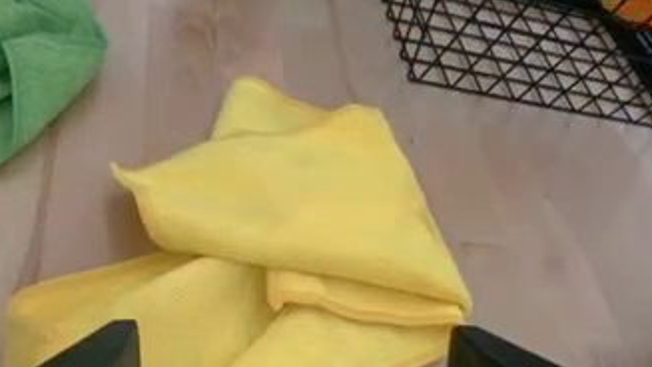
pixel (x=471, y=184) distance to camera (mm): 439
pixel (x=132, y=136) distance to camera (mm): 355
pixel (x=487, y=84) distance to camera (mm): 528
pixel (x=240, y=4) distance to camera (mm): 481
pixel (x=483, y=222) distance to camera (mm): 417
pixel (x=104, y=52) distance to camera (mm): 367
